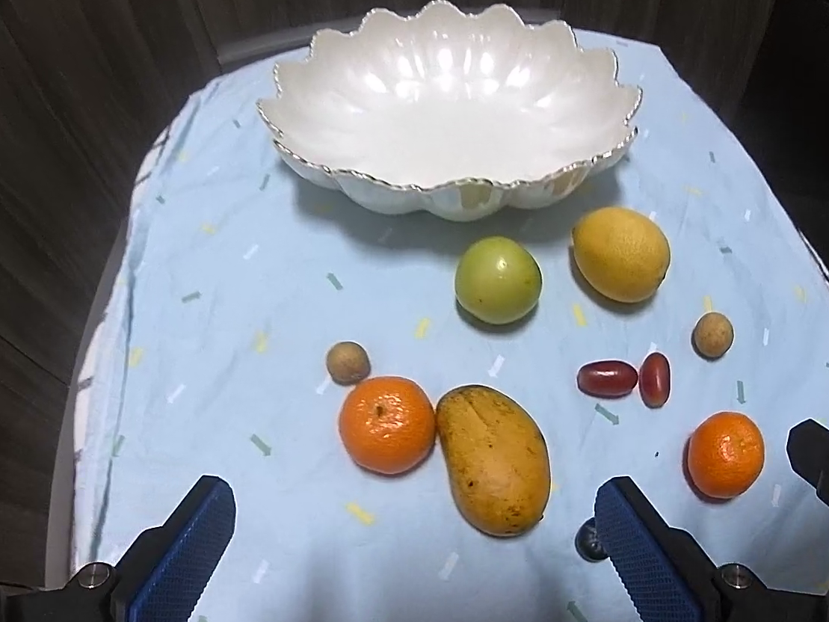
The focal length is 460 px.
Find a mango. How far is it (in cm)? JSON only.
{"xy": [495, 456], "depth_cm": 19.8}
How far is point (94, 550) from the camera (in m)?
0.204
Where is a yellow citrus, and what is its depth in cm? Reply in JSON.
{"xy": [620, 253], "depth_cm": 23.4}
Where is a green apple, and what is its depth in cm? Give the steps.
Position in the image: (496, 279)
Edges: (498, 235), (498, 326)
Apparent size = 326 - 235 = 91 px
Actual size ≈ 4.9 cm
Distance from the camera = focal length · actual size / apparent size = 460 · 4.9 / 91 = 24.8 cm
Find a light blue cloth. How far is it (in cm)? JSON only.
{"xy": [241, 322], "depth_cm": 27.9}
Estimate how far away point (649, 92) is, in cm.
37.2
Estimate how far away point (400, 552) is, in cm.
21.0
